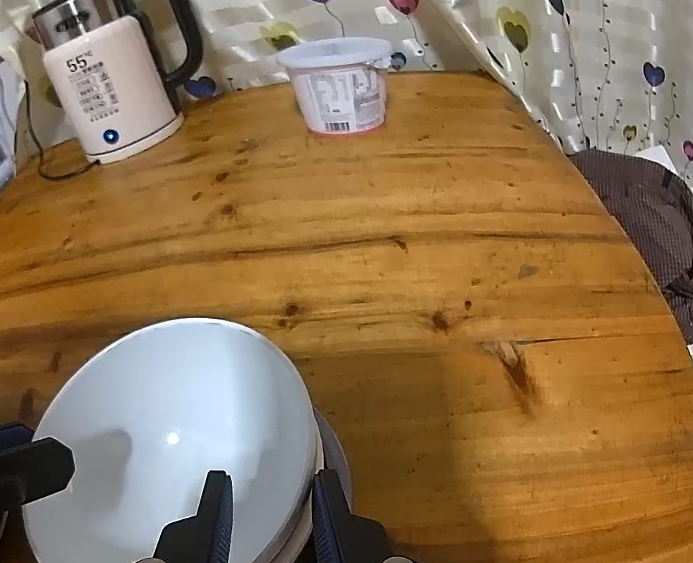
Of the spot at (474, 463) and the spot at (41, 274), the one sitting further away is the spot at (41, 274).
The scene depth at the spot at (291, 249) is 31.5 cm.
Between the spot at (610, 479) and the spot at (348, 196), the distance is 27.6 cm.
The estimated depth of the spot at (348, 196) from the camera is 35.9 cm.
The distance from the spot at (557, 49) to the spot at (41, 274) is 74.0 cm.
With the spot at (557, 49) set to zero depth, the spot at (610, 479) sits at -38.4 cm.
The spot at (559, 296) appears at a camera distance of 26.1 cm.
